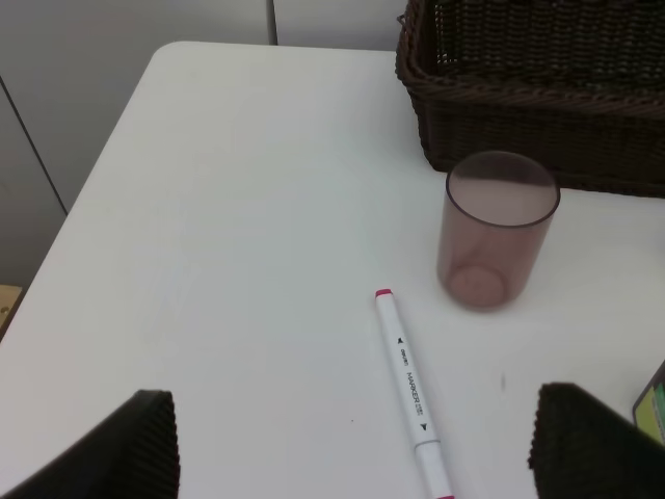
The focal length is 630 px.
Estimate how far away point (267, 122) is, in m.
0.537
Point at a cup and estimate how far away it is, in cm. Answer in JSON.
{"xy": [498, 229], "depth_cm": 34.0}
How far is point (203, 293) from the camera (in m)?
0.421
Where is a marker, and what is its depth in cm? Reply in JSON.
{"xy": [411, 385], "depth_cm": 36.1}
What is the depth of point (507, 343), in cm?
39.0
